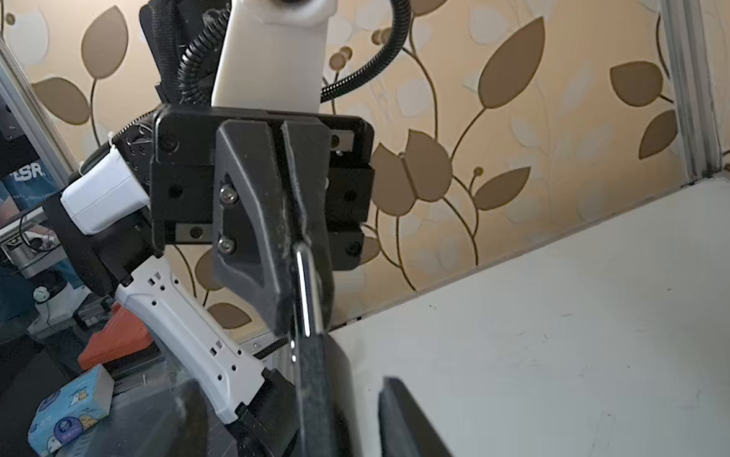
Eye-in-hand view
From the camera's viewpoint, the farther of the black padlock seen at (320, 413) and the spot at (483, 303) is the spot at (483, 303).
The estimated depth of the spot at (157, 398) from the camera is 78.8 centimeters.
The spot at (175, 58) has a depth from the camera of 23.5 centimeters.
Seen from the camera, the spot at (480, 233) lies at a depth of 84.7 centimeters.
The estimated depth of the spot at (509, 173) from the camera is 80.6 centimeters.
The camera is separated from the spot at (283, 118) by 17.2 centimeters.
